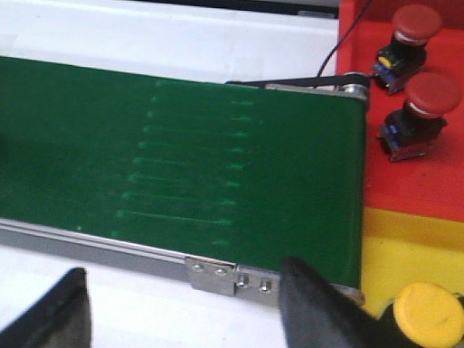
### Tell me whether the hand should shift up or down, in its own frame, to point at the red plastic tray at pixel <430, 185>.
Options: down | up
down

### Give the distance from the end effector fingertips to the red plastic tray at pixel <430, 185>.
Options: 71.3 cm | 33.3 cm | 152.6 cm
33.3 cm

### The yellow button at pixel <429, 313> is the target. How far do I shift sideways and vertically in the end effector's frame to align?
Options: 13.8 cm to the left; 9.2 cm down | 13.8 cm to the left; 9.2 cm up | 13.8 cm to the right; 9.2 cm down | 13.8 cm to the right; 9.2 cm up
13.8 cm to the right; 9.2 cm down

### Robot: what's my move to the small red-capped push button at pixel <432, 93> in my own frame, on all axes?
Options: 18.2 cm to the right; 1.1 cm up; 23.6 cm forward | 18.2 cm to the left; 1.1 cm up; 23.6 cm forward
18.2 cm to the right; 1.1 cm up; 23.6 cm forward

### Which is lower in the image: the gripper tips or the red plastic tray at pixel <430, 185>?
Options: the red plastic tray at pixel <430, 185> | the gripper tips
the gripper tips

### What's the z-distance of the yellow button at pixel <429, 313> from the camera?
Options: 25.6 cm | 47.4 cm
25.6 cm

